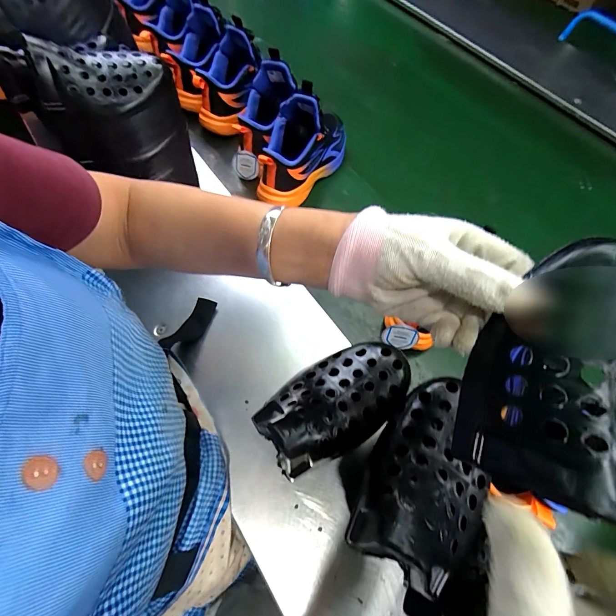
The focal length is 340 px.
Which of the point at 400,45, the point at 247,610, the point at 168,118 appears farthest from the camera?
the point at 400,45

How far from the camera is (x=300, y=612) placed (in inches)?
13.34

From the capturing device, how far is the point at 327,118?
0.649 meters

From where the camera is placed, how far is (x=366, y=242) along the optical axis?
7.94 inches

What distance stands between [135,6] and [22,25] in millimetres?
436

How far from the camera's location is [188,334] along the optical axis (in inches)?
17.75

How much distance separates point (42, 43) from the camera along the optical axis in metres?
0.371

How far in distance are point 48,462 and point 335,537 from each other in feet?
1.008

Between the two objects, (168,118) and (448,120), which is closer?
(168,118)

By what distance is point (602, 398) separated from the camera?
154 mm

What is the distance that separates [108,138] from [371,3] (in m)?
1.075

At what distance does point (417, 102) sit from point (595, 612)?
1089 millimetres

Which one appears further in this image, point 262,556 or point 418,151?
point 418,151

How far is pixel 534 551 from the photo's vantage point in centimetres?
11.6

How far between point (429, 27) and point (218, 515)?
50.13 inches

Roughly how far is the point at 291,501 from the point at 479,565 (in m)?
0.191

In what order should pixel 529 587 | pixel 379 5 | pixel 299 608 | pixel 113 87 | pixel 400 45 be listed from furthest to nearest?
1. pixel 379 5
2. pixel 400 45
3. pixel 113 87
4. pixel 299 608
5. pixel 529 587

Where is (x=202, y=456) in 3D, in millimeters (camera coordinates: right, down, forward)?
(-115, 163, 373)

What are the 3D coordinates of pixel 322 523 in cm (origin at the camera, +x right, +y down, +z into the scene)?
(1.6, 23.8, 37.7)

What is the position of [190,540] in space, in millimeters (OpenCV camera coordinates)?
(-118, 233, 341)

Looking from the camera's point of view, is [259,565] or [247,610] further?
[247,610]

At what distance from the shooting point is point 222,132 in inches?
26.76

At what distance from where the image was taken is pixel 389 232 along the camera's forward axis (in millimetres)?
199
